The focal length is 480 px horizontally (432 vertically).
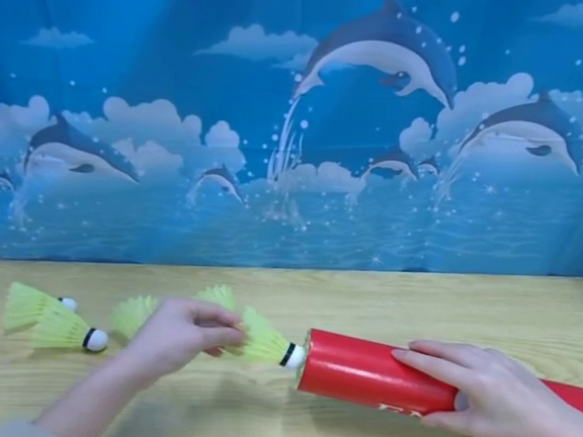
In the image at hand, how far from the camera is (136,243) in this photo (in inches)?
27.59

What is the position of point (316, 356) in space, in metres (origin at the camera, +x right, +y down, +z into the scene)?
(0.022, 0.140, 0.433)

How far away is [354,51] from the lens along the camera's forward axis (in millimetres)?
545

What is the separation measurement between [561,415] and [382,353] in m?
0.141

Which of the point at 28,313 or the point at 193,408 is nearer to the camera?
the point at 193,408

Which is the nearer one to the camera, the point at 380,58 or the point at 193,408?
the point at 193,408

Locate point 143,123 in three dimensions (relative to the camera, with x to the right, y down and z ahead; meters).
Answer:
(-0.181, -0.127, 0.580)

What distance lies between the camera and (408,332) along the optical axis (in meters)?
0.604

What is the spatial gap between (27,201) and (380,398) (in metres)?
0.511

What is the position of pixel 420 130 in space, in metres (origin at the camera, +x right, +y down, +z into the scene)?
(0.159, -0.120, 0.618)

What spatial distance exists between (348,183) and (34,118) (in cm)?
40.1

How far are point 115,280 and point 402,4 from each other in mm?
523

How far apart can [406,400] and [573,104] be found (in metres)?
0.438

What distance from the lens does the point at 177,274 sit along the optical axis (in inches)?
27.06

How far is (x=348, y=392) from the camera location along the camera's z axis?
431mm

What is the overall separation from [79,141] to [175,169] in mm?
125

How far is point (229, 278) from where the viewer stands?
697 millimetres

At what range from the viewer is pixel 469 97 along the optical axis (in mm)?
612

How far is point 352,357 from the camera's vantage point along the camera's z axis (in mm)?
433

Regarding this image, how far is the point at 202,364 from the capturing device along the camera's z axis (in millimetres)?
539
